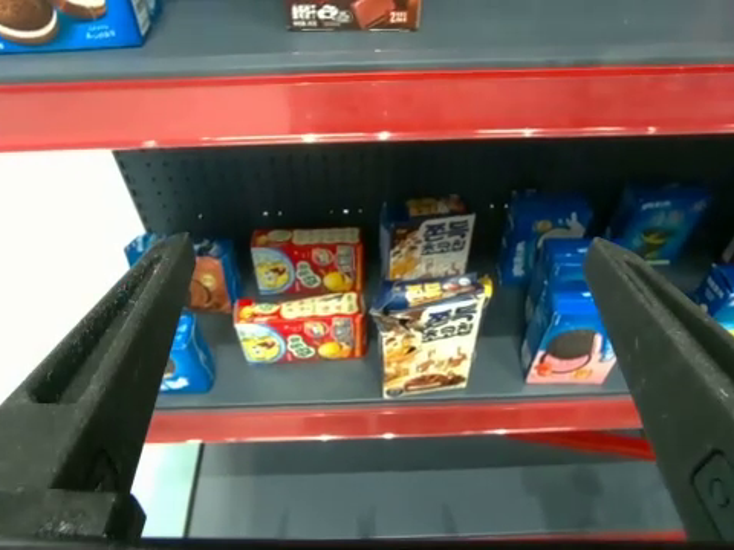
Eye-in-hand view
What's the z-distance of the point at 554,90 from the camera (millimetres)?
Approximately 299 millimetres.
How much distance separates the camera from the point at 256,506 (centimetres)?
Approximately 91.3 centimetres.
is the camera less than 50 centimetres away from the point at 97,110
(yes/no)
Yes.
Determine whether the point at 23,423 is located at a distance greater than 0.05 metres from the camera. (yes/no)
Yes.
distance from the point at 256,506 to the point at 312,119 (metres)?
Approximately 0.820 metres.
